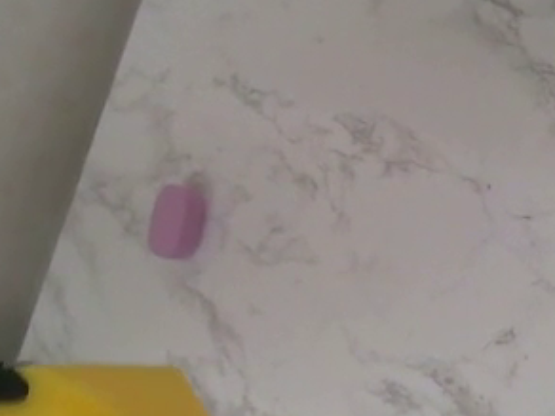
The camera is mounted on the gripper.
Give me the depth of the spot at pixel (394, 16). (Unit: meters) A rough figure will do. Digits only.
0.53

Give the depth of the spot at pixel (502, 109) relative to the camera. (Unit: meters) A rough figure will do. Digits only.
0.46

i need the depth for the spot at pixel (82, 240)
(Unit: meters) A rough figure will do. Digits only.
0.72

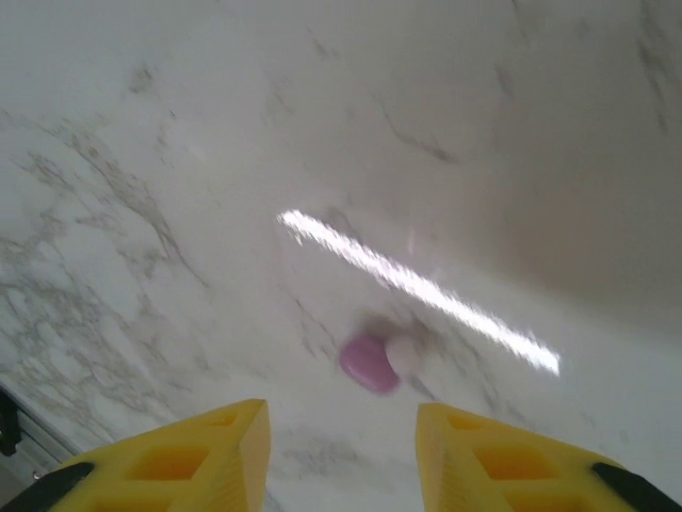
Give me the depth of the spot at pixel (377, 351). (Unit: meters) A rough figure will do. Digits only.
0.13

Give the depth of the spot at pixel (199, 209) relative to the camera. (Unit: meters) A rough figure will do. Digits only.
0.16

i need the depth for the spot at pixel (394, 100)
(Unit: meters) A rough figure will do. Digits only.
0.11

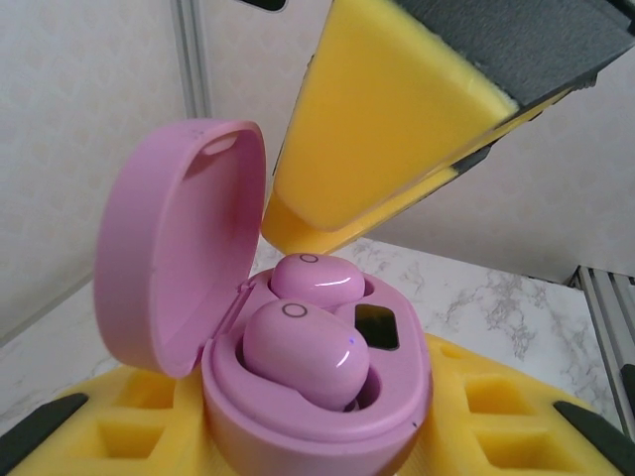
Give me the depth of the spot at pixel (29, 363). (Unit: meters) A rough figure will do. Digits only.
0.45

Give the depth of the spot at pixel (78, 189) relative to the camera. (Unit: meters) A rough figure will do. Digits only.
0.56

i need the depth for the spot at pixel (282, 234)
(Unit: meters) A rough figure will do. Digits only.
0.10

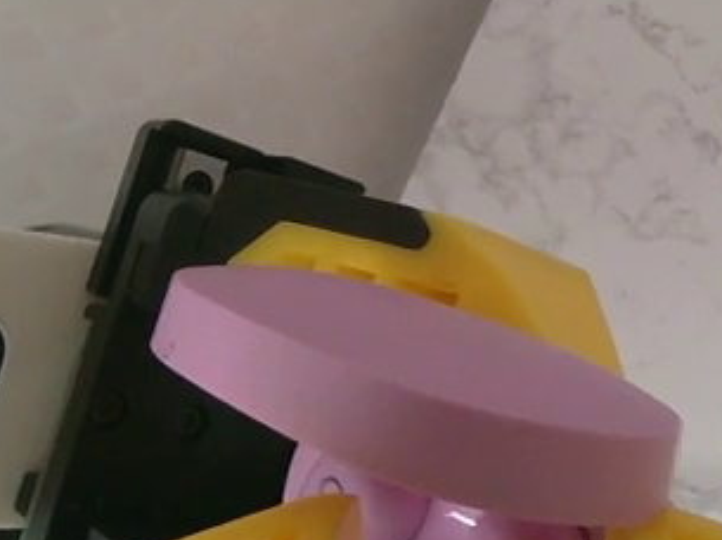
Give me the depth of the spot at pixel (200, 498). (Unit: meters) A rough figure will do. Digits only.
0.17

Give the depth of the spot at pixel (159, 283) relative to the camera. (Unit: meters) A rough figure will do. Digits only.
0.16

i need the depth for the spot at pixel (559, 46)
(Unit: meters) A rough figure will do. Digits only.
0.64

